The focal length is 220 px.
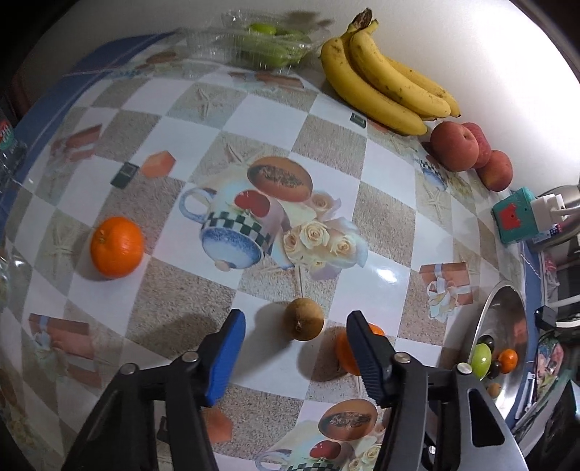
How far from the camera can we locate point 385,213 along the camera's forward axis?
0.606 ft

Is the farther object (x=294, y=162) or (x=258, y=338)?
(x=294, y=162)

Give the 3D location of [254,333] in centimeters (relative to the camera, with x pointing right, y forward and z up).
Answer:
(-2.6, 13.7, -5.1)

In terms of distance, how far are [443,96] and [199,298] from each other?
1.233 ft

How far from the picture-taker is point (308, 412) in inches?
5.12

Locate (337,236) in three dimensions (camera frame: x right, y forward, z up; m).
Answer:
(0.033, 0.168, 0.014)

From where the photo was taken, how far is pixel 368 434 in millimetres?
134

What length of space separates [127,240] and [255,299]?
9.1 cm

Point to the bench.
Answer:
(66,81)

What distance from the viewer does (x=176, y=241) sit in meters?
0.14

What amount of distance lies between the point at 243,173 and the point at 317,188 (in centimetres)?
6.0

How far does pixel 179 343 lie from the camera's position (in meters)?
0.12

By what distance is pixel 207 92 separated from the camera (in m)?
0.17

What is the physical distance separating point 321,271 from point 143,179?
159mm

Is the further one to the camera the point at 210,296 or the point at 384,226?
the point at 384,226

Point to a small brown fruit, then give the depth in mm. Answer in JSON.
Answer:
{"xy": [304, 319], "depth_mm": 126}

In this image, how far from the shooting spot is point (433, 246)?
0.632 ft

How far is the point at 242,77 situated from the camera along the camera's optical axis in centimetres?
19.3

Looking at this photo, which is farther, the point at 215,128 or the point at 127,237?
the point at 215,128
